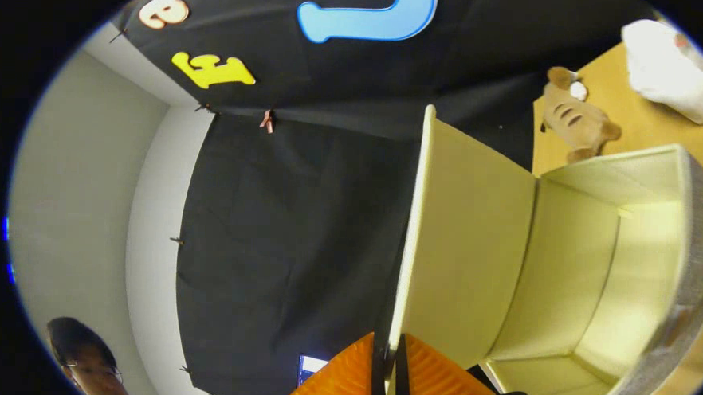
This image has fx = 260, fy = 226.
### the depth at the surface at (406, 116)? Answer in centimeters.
about 87.9 cm

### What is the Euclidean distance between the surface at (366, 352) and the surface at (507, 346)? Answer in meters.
about 0.185 m

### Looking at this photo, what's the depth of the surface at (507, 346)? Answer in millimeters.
about 184 mm

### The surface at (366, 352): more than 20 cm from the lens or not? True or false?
false

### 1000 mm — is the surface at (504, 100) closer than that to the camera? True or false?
true

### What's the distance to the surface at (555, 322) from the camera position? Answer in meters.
about 0.182 m

